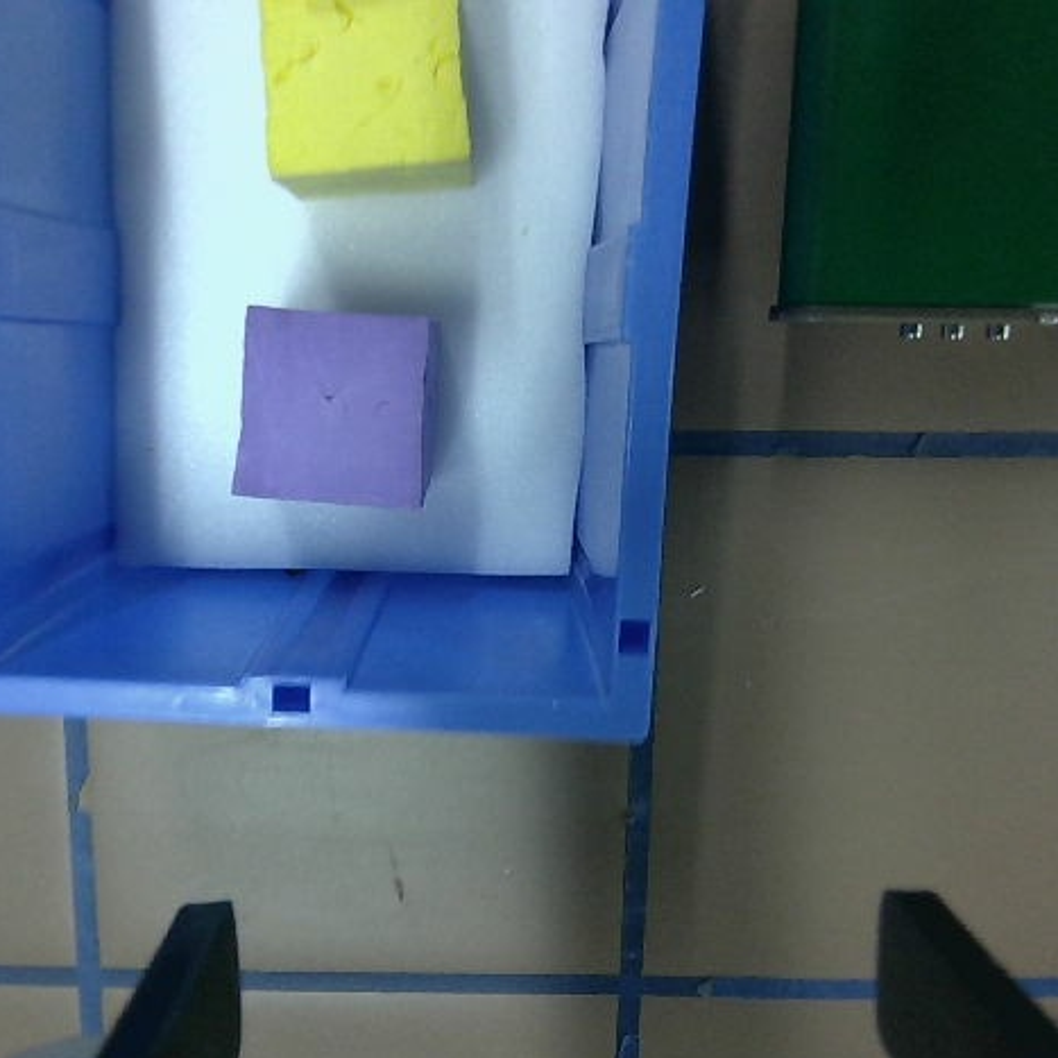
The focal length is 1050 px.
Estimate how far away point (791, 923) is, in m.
0.444
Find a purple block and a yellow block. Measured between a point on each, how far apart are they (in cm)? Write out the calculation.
Purple block: pixel (331, 411), depth ≈ 31.1 cm
Yellow block: pixel (368, 89), depth ≈ 29.4 cm
Difference in the image plane ≈ 8.9 cm
Depth difference = 31.1 − 29.4 = 1.7 cm
Straight-line distance = √(difference in the image plane² + depth difference²) = √(8.9² + 1.7²) = 9.1 cm
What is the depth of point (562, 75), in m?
0.348
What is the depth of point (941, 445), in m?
0.399
